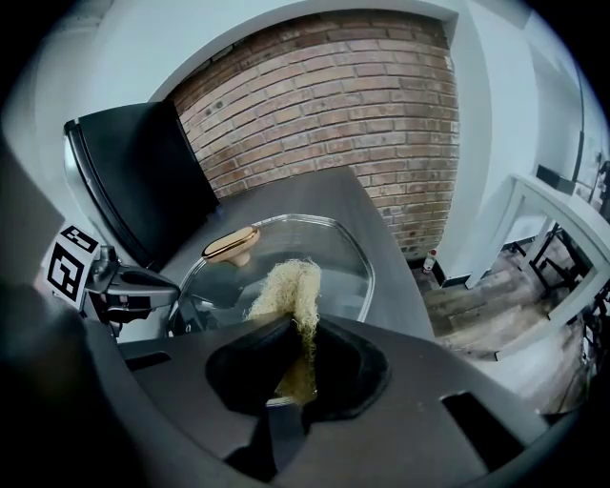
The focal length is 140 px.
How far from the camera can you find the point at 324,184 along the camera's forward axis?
43.9cm

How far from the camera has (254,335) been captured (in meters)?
0.065

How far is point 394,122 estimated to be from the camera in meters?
0.433

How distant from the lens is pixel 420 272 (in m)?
0.857

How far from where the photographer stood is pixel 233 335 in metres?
0.061

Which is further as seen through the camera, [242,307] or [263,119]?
[263,119]

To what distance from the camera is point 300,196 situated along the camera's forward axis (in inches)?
15.85

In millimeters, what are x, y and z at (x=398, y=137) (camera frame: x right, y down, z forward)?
(404, -439, 468)

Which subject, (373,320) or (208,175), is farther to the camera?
(208,175)

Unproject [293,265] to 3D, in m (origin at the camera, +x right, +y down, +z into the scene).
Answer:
(-0.010, 0.022, 0.130)

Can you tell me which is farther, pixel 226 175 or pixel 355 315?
pixel 226 175

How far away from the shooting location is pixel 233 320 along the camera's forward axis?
15.1 centimetres

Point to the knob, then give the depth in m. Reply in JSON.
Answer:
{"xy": [231, 244], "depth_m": 0.147}

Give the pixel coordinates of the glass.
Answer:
[334, 257]

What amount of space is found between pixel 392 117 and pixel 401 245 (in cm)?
70.7

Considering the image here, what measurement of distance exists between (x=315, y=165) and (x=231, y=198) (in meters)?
0.446

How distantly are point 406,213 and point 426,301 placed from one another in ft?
1.868

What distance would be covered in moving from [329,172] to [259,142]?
1.129 ft

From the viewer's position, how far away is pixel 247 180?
2.245 feet
